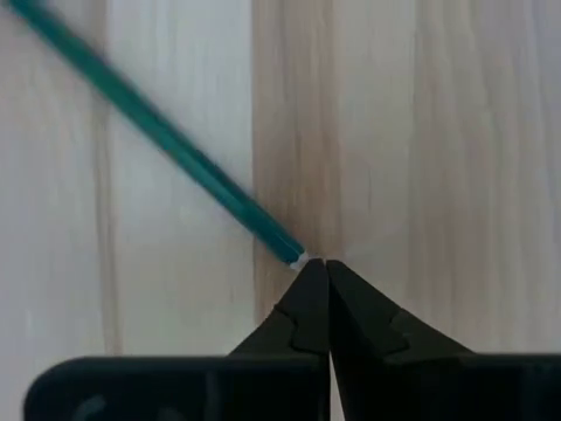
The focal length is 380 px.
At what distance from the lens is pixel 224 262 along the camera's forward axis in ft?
0.411

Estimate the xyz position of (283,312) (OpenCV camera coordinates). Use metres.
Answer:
(0.001, 0.020, 0.073)

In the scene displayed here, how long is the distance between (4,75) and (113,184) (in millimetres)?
47

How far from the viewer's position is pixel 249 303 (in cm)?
12.6

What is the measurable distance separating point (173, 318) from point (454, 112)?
0.375ft

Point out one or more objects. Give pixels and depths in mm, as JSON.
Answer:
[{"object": "teal pencil", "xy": [156, 122], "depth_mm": 118}]

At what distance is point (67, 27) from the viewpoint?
11.9cm

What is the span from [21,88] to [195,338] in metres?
0.097

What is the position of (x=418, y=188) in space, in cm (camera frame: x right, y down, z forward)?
(4.5, -0.7, 12.2)

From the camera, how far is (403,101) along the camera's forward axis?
4.72 inches

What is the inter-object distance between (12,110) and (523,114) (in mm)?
164

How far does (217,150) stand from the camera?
4.80 inches

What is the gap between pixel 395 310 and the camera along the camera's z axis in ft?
0.239

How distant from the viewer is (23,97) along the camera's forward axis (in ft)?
0.397

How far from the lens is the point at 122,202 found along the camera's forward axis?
124mm
